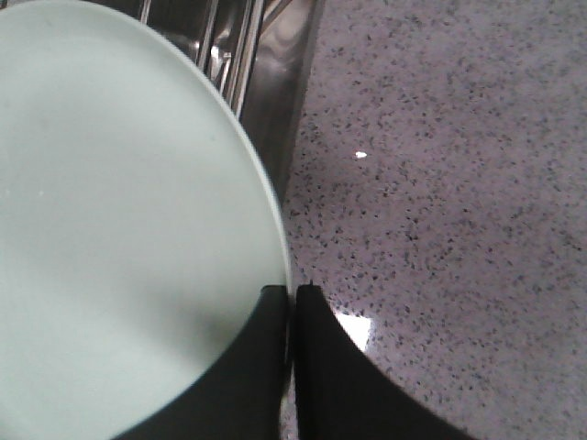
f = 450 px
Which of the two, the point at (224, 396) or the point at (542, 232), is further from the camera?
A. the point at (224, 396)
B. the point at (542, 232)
B
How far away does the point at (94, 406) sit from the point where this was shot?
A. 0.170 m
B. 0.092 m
A
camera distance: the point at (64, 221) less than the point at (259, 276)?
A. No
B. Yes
A
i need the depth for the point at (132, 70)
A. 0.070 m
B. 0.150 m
B
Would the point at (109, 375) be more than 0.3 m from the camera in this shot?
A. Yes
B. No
B
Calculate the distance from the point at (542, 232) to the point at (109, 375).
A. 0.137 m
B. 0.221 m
B
